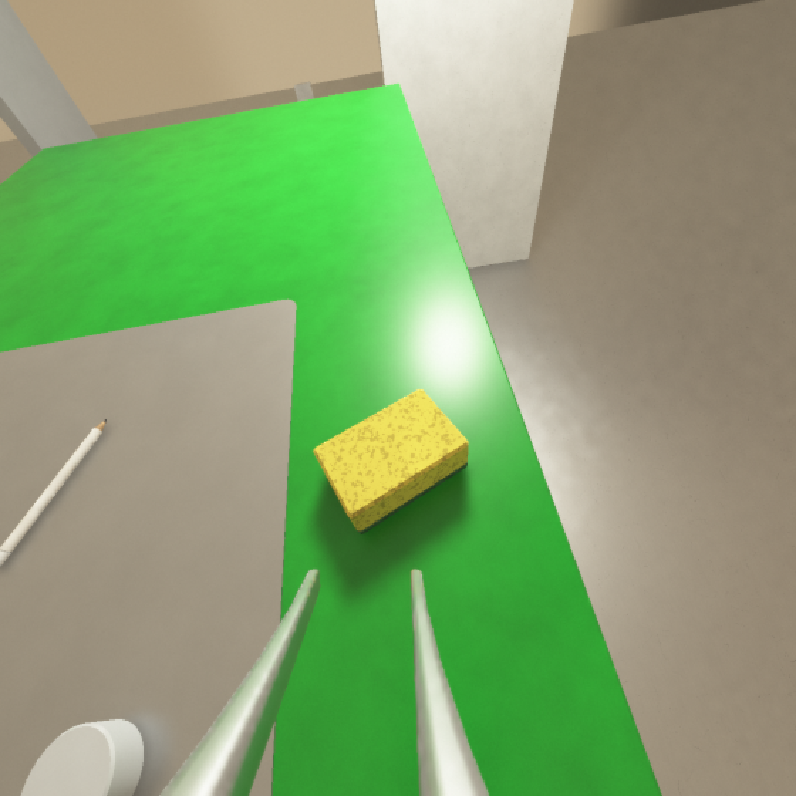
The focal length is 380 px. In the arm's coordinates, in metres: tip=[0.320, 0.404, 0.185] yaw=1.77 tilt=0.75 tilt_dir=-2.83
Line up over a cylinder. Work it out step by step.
Cylinder: pixel (90, 762)
Spot straight below the gripper: (413, 633)
Gap right in the picture ≈ -0.156 m
Gap up in the picture ≈ -0.054 m
Picture right, in the arm's axes = (cos(yaw), sin(yaw)) = (cos(1.77), sin(1.77)) = (-0.198, 0.980)
Picture up, in the arm's axes = (-sin(yaw), cos(yaw)) = (-0.980, -0.198)
Move = gap right × picture right + gap up × picture up = -0.156 × (-0.198, 0.980) + (-0.054) × (-0.980, -0.198) = (0.084, -0.142) m
New position = tip + move = (0.320, 0.404) + (0.084, -0.142) = (0.404, 0.262) m
Length of the move = √(0.084² + (-0.142)²) = 0.165 m
Lined up already (within 0.02 m)? 0.165 ≥ 0.02, so no
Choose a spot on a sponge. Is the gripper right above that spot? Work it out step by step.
Sponge: pixel (393, 459)
Spot straight below the gripper: (413, 633)
Gap right in the picture ≈ -0.008 m
Gap up in the picture ≈ 0.095 m
Picture right, in the arm's axes = (cos(yaw), sin(yaw)) = (cos(1.77), sin(1.77)) = (-0.198, 0.980)
Picture up, in the arm's axes = (-sin(yaw), cos(yaw)) = (-0.980, -0.198)
Move = gap right × picture right + gap up × picture up = -0.008 × (-0.198, 0.980) + 0.095 × (-0.980, -0.198) = (-0.092, -0.027) m
New position = tip + move = (0.320, 0.404) + (-0.092, -0.027) = (0.228, 0.377) m
Length of the move = √((-0.092)² + (-0.027)²) = 0.096 m
Lined up (within 0.02 m)? 0.096 ≥ 0.02, so no
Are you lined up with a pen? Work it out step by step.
Pen: pixel (49, 493)
Spot straight below the gripper: (413, 633)
Gap right in the picture ≈ -0.287 m
Gap up in the picture ≈ 0.096 m
Picture right, in the arm's axes = (cos(yaw), sin(yaw)) = (cos(1.77), sin(1.77)) = (-0.198, 0.980)
Picture up, in the arm's axes = (-sin(yaw), cos(yaw)) = (-0.980, -0.198)
Move = gap right × picture right + gap up × picture up = -0.287 × (-0.198, 0.980) + 0.096 × (-0.980, -0.198) = (-0.037, -0.300) m
New position = tip + move = (0.320, 0.404) + (-0.037, -0.300) = (0.283, 0.104) m
Length of the move = √((-0.037)² + (-0.300)²) = 0.302 m
Lined up (within 0.02 m)? 0.302 ≥ 0.02, so no
